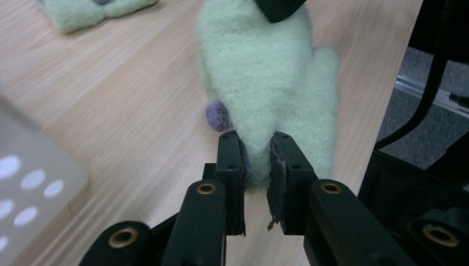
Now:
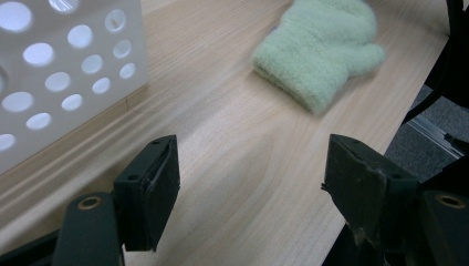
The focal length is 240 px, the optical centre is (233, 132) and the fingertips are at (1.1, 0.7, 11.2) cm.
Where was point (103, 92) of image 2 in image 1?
[31, 220]
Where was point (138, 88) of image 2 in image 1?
[80, 190]
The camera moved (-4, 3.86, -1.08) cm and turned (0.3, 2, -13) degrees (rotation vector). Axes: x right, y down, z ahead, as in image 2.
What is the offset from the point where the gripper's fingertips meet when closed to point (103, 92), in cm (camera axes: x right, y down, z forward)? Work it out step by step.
In image 1: (31, 220)
Lens distortion: small
Without the rotation = (31, 220) rotated by (-0.3, -2, 13) degrees = (0, 174)
Disparity in x = 0 - 103 = -103 px
Pixels from centre = 0 - 233 = -233 px
Depth = (focal length × move right - pixels from centre × move ahead) / disparity = (240 × (-4) - (-233) × (-1.08)) / (-103) = (-960 - 251.64) / (-103) = -1211.64 / (-103) = 11.8 cm
Right of the camera = (x - centre x) × depth / focal length = (103 - 233) × 11.8 / 240 = -6.4 cm
Down from the camera = (y - centre y) × depth / focal length = (92 - 132) × 11.8 / 240 = -2.0 cm
From the fingertips = (right, down, depth) - fingertips = (-6.4, -2.0, 11.8) - (1.1, 0.7, 11.2) = (-7.5, -2.7, 0.6) cm
Would closing now pinch that exact spot? no
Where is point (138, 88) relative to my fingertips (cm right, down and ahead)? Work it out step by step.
In image 1: (80, 190)
Lens distortion: small
Without the rotation = (80, 190) rotated by (-0.3, -2, 13) degrees = (58, 155)
Disparity in x = 58 - 138 = -80 px
Pixels from centre = 58 - 233 = -175 px
Depth = (focal length × move right - pixels from centre × move ahead) / disparity = (240 × (-4) - (-175) × (-1.08)) / (-80) = (-960 - 189) / (-80) = -1149 / (-80) = 14.4 cm
Right of the camera = (x - centre x) × depth / focal length = (138 - 233) × 14.4 / 240 = -5.7 cm
Down from the camera = (y - centre y) × depth / focal length = (88 - 132) × 14.4 / 240 = -2.6 cm
From the fingertips = (right, down, depth) - fingertips = (-5.7, -2.6, 14.4) - (1.1, 0.7, 11.2) = (-6.8, -3.3, 3.2) cm
Would closing now pinch that exact spot? no
